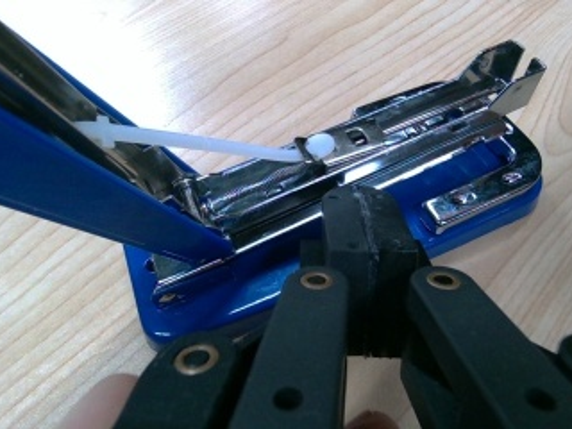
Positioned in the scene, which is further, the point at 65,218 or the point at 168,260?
the point at 168,260

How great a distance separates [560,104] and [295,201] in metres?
0.127

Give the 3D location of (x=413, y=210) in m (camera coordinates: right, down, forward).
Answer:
(0.039, -0.001, 0.114)

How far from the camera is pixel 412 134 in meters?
0.111

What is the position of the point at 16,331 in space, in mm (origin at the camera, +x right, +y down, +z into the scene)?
(-76, 33, 116)

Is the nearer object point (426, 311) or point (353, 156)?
point (426, 311)

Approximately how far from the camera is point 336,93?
16.4 centimetres

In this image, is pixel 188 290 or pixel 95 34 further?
pixel 95 34

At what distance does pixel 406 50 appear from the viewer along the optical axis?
179mm

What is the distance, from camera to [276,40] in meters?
0.191

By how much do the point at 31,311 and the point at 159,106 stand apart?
0.302 ft

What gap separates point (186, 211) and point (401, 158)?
0.199 ft

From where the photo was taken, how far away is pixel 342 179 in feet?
0.337

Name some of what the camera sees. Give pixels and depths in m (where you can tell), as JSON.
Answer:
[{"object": "blue stapler", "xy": [217, 285], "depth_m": 0.108}, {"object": "white plastic pusher rod", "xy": [208, 142]}]

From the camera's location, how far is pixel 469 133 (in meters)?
0.112

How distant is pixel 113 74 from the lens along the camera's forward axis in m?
0.184

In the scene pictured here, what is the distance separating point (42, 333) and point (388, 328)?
98mm

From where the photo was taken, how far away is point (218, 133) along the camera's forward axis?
15.6 cm
